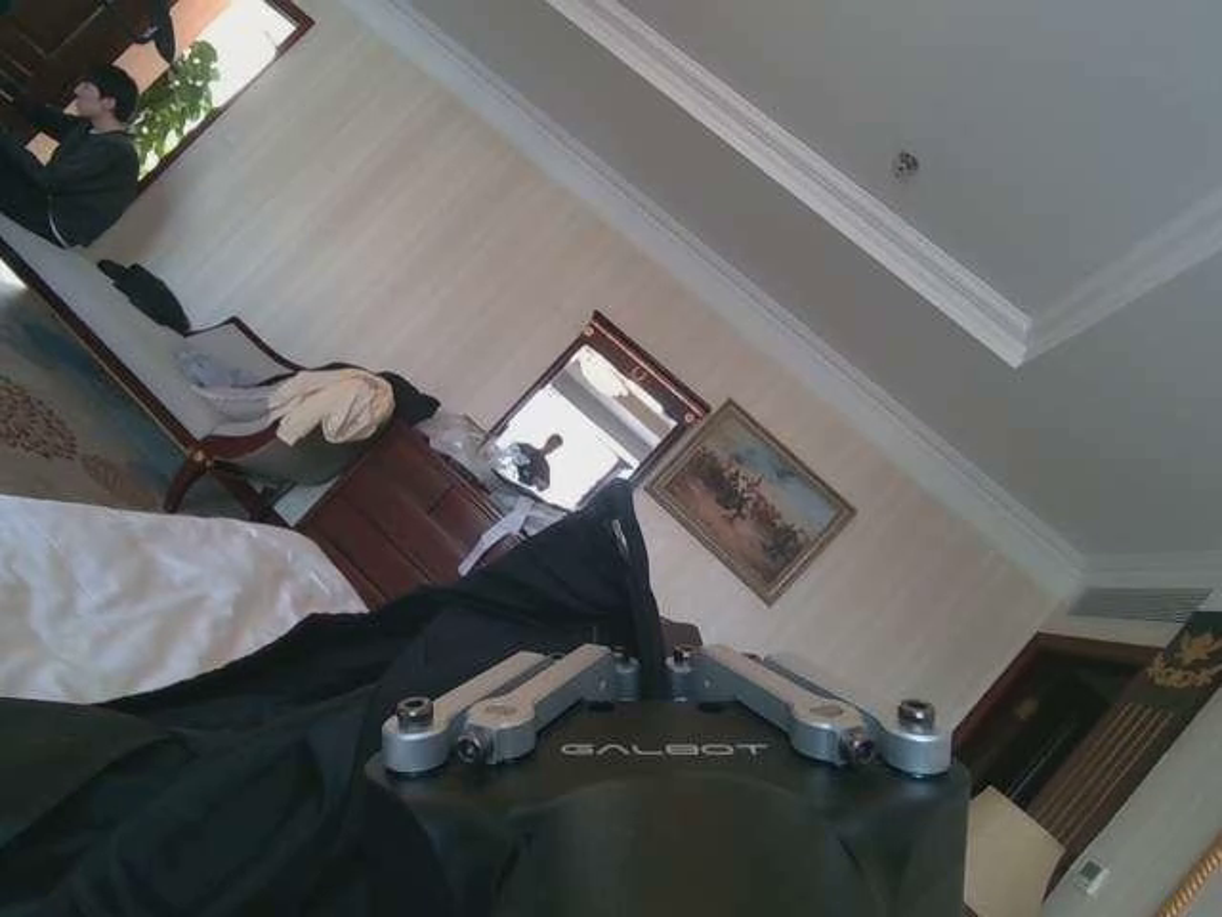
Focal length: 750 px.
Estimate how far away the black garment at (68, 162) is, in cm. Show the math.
Actual span ≈ 52.8 cm
Edge pixels: (44, 233), (83, 120)
Span in pixels = sqrt((83 - 44)^2 + (233 - 120)^2) = 120 px
Distance from the camera = focal length * actual span / span in pixels = 750 * 52.8 / 120 = 330.0 cm
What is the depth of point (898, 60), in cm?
209.1
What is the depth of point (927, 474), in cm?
357.4
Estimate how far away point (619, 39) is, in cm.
288.9
